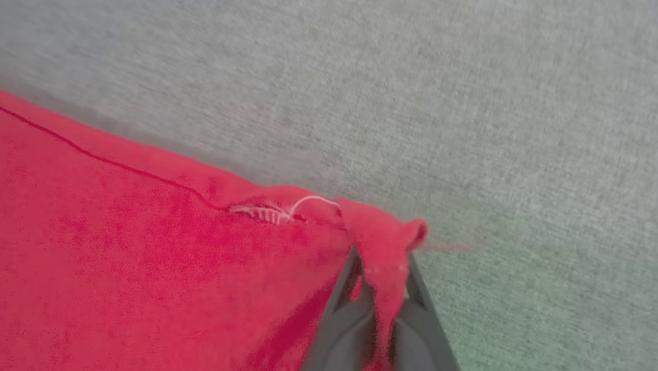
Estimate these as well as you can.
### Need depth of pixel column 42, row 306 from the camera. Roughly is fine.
13 cm

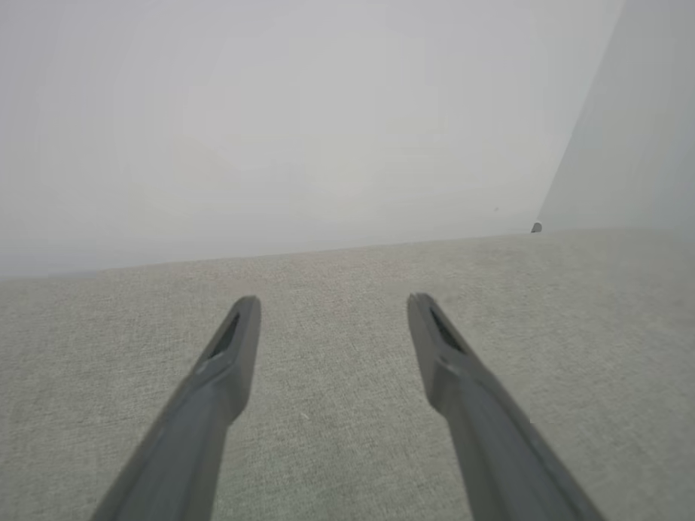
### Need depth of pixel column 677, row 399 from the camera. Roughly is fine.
21 cm

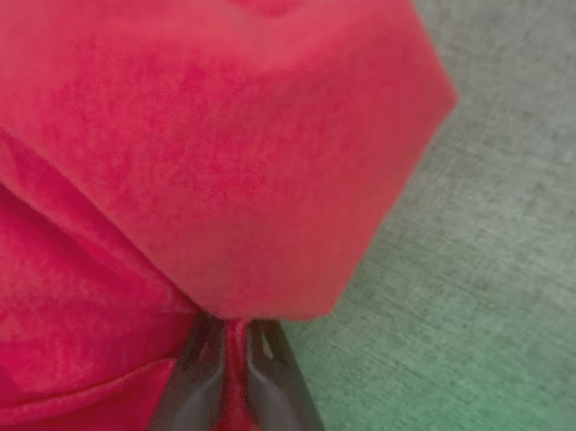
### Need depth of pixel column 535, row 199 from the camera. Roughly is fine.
9 cm

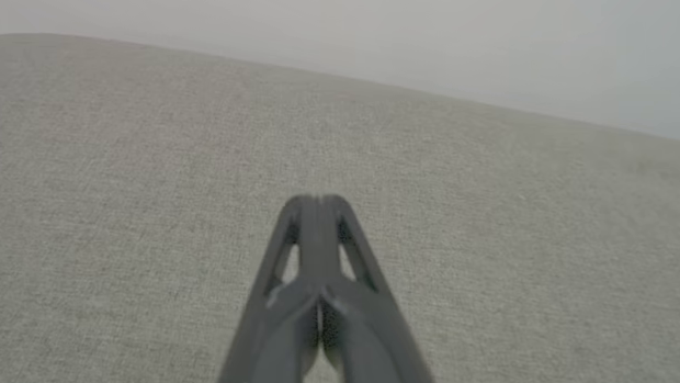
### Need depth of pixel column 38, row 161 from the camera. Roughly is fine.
31 cm

